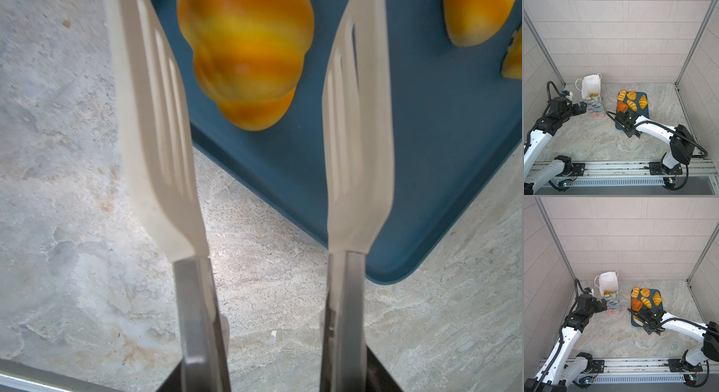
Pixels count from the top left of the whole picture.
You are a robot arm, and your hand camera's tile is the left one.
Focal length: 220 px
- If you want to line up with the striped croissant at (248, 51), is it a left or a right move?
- That's left.
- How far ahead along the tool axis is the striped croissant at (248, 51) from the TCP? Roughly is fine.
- Roughly 6 centimeters ahead of the tips.
